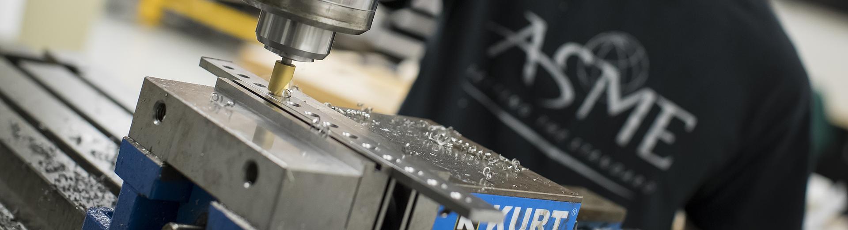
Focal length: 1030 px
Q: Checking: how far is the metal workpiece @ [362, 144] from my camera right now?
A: 693 mm
